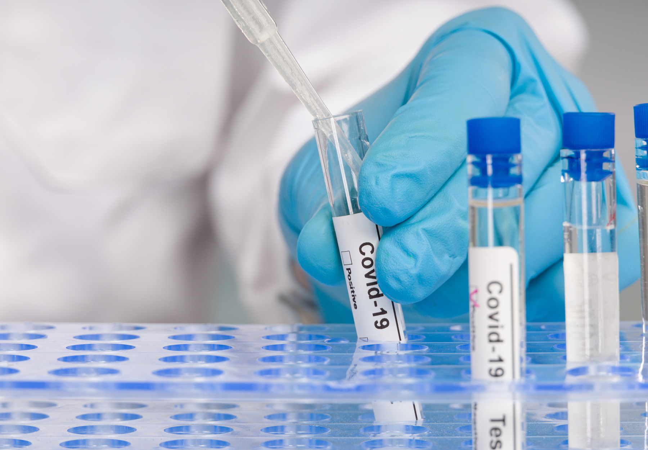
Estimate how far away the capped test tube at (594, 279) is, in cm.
53.6
